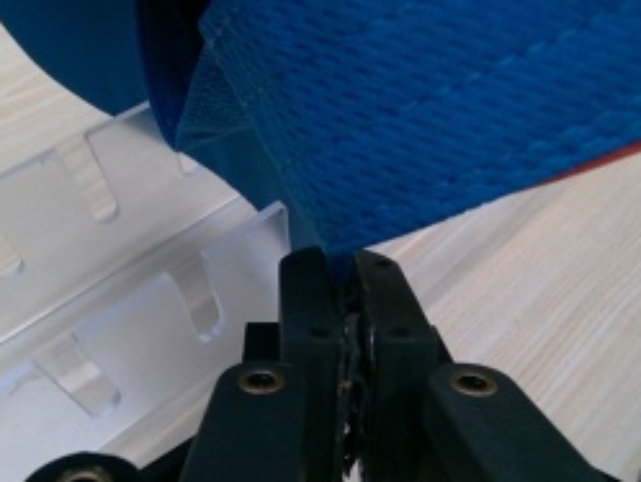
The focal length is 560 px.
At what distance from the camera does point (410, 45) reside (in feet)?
0.26

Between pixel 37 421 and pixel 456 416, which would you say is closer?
pixel 456 416

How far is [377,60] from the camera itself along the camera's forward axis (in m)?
0.08

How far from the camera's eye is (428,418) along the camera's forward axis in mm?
75

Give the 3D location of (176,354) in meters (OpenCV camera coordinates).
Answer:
(-0.045, 0.035, 0.170)

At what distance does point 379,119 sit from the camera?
0.256 ft

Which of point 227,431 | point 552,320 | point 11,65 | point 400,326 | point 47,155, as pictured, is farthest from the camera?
point 11,65

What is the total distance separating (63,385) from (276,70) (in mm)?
107

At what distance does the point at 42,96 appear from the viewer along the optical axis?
0.982 ft

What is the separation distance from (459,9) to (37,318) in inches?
7.39

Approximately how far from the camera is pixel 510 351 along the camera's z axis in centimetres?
21.1

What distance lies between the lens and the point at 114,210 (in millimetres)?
205

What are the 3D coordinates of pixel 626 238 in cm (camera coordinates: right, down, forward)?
(13.2, -0.1, 24.9)

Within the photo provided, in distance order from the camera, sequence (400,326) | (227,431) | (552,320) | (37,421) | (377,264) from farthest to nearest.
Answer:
(552,320)
(37,421)
(377,264)
(400,326)
(227,431)

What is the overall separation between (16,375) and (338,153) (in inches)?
3.92

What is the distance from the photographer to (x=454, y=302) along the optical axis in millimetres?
224

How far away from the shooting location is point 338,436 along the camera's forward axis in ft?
0.27

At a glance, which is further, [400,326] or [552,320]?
[552,320]

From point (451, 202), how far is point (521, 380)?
142mm

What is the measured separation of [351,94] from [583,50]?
38 mm

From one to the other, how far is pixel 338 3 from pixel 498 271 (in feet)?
0.56

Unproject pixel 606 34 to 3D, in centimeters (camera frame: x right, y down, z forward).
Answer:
(4.3, -3.1, 8.7)

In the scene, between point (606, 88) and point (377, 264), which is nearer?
point (606, 88)
